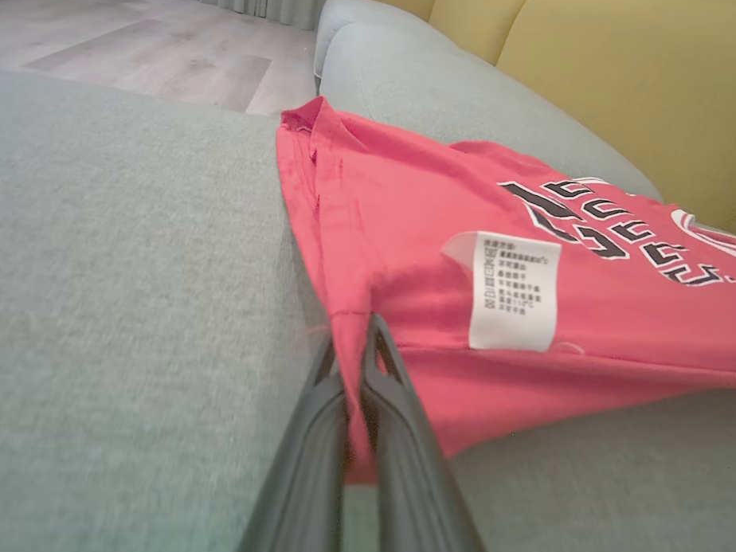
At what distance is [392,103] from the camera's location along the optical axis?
2.000ft

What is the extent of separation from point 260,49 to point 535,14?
151.1 centimetres

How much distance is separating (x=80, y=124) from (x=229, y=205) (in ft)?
0.425

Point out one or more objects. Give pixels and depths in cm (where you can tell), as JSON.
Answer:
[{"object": "white care label", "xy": [511, 289]}, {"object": "yellow backrest", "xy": [683, 95], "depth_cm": 73.5}]

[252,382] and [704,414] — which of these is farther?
[704,414]

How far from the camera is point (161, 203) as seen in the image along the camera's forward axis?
0.623ft

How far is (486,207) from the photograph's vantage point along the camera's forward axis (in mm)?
250

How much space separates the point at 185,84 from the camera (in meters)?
1.440

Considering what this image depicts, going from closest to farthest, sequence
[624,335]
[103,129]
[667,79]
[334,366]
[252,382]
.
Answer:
[334,366]
[252,382]
[624,335]
[103,129]
[667,79]

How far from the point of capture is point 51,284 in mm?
138

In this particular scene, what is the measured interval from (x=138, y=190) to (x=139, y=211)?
0.020m

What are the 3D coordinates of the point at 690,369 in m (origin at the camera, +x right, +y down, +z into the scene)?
(0.128, 0.037, 0.152)

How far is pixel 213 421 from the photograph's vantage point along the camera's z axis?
4.60 inches

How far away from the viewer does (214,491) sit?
0.104m

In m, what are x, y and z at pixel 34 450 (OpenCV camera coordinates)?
(-0.091, 0.048, 0.098)

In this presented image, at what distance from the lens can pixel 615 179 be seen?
61.4 cm

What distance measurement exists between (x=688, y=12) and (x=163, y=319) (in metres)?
1.070
